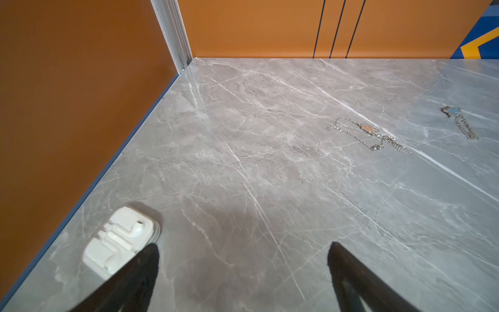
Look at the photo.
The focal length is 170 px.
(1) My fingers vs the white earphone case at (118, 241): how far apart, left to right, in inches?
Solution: 5.0 left
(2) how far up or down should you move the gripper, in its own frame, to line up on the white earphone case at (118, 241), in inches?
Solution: 2.6 down
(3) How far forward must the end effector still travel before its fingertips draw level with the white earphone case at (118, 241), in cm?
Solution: 5.8
